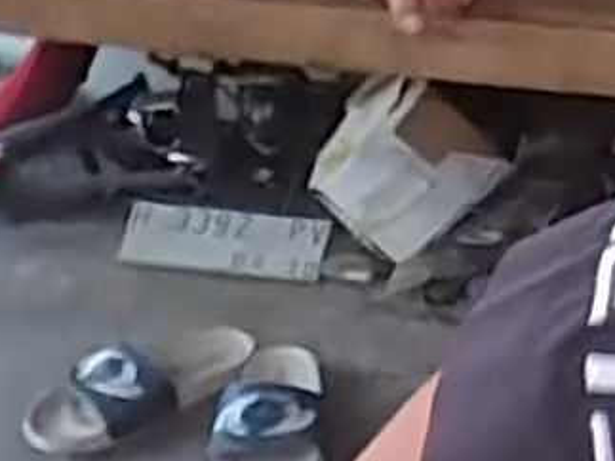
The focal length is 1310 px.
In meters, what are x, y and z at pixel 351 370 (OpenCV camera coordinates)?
(0.051, 0.165, 1.550)

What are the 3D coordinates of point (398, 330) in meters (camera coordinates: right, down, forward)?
(0.110, 0.121, 1.586)

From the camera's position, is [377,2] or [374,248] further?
[374,248]

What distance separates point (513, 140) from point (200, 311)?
44.9 centimetres

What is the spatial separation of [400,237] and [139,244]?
0.347m

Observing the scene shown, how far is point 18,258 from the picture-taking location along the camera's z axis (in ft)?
5.950

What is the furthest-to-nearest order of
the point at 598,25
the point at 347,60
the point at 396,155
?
the point at 396,155 > the point at 347,60 > the point at 598,25

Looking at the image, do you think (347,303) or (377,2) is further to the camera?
(347,303)

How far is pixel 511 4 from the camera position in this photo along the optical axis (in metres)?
1.303

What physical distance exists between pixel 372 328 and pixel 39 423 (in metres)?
0.408

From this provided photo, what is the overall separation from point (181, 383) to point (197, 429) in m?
0.081

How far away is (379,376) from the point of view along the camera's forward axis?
1.532 metres

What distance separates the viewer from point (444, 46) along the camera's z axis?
1297mm

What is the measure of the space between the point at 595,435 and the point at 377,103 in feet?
4.745

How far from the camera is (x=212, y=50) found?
1453 mm

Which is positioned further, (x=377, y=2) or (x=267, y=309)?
(x=267, y=309)

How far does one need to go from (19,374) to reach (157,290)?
0.215 m

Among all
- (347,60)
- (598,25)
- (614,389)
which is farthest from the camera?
(347,60)

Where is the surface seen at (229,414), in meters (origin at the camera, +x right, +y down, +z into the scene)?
(-0.078, 0.185, 1.339)

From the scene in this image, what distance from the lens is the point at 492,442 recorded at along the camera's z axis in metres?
0.266

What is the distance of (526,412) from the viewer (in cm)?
26.4

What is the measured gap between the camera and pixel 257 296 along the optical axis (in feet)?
5.554

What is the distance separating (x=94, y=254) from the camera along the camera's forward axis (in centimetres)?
182.1
